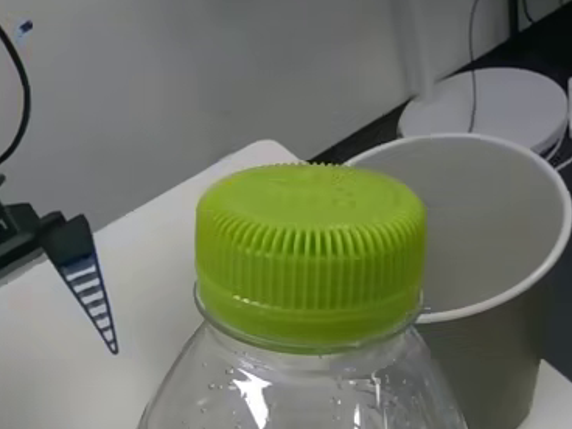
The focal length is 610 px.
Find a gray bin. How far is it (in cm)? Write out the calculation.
Pixel: (493, 226)
Edges: (440, 136), (539, 367)
Size in pixels = √((539 - 440)² + (367 - 136)²) = 251 px
Physical size ≈ 21.5 cm
Distance from the camera = focal length · physical size / size in pixels = 610 · 21.5 / 251 = 52.3 cm
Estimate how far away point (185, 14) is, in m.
1.74
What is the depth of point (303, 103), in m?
2.10
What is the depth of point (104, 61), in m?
1.68
